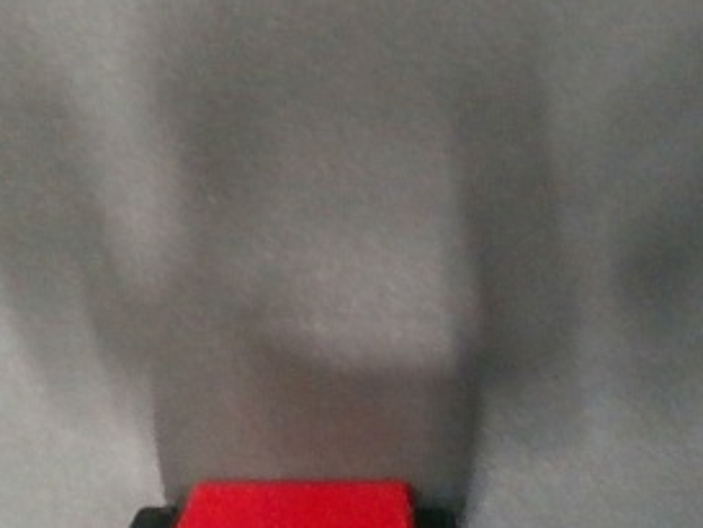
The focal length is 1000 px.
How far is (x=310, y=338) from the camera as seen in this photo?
0.499 feet

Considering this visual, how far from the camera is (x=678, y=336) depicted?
150mm

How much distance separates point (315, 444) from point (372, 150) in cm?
4.9

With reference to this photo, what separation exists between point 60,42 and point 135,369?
0.051m

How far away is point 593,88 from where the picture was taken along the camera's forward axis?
0.449ft

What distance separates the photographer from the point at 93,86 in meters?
0.139

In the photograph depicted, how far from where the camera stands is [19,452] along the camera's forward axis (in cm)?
16.1

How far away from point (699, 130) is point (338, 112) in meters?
0.050

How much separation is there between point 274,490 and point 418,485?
0.023 meters

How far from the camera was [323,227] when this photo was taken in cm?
14.5

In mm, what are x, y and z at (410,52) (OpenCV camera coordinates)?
(8, -29, 136)

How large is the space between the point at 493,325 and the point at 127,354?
0.056 m

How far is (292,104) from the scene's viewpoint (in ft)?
0.455

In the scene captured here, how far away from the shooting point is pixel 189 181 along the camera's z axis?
143 millimetres

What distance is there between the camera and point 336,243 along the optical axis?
146 mm

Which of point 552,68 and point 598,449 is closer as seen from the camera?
point 552,68

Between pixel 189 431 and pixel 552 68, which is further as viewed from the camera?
pixel 189 431

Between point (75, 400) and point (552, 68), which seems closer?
point (552, 68)

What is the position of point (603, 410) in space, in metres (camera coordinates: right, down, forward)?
(0.039, 0.023, 0.155)

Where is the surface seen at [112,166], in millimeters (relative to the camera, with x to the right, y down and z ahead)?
(-35, -14, 143)

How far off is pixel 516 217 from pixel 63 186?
0.066 meters
